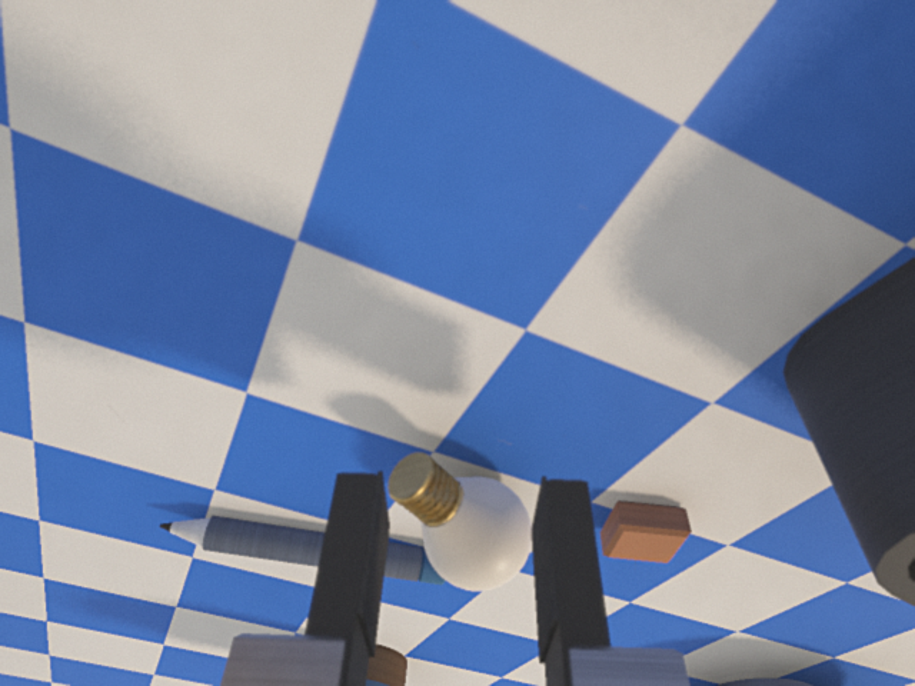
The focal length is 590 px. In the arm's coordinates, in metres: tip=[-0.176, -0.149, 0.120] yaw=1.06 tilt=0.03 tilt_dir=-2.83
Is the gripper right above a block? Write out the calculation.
Block: at (645, 532)
Spot straight below the gripper: (466, 403)
Error right in the image ≈ 0.052 m
Error up in the image ≈ -0.041 m
Image right, in the arm's axes = (cos(yaw), sin(yaw)) = (cos(1.06), sin(1.06)) = (0.489, 0.872)
Image up, in the arm's axes = (-sin(yaw), cos(yaw)) = (-0.872, 0.489)
Move = error right × image right + error up × image up = 0.052 × (0.489, 0.872) + (-0.041) × (-0.872, 0.489) = (0.061, 0.025) m
New position = tip + move = (-0.176, -0.149) + (0.061, 0.025) = (-0.115, -0.124) m
Distance to move = √(0.061² + 0.025²) = 0.066 m
Lined up (within 0.02 m)? 0.066 ≥ 0.02, so no
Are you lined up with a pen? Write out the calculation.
Pen: at (292, 545)
Spot straight below the gripper: (466, 403)
Error right in the image ≈ -0.055 m
Error up in the image ≈ -0.064 m
Image right, in the arm's axes = (cos(yaw), sin(yaw)) = (cos(1.06), sin(1.06)) = (0.489, 0.872)
Image up, in the arm's axes = (-sin(yaw), cos(yaw)) = (-0.872, 0.489)
Move = error right × image right + error up × image up = -0.055 × (0.489, 0.872) + (-0.064) × (-0.872, 0.489) = (0.029, -0.079) m
New position = tip + move = (-0.176, -0.149) + (0.029, -0.079) = (-0.147, -0.228) m
Distance to move = √(0.029² + (-0.079)²) = 0.084 m
Lined up (within 0.02 m)? 0.084 ≥ 0.02, so no
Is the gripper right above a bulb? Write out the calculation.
Bulb: at (463, 522)
Spot straight below the gripper: (466, 403)
Error right in the image ≈ 0.000 m
Error up in the image ≈ -0.021 m
Image right, in the arm's axes = (cos(yaw), sin(yaw)) = (cos(1.06), sin(1.06)) = (0.489, 0.872)
Image up, in the arm's axes = (-sin(yaw), cos(yaw)) = (-0.872, 0.489)
Move = error right × image right + error up × image up = 0.000 × (0.489, 0.872) + (-0.021) × (-0.872, 0.489) = (0.018, -0.010) m
New position = tip + move = (-0.176, -0.149) + (0.018, -0.010) = (-0.158, -0.159) m
Distance to move = √(0.018² + (-0.010)²) = 0.021 m
Lined up (within 0.02 m)? 0.021 ≥ 0.02, so no
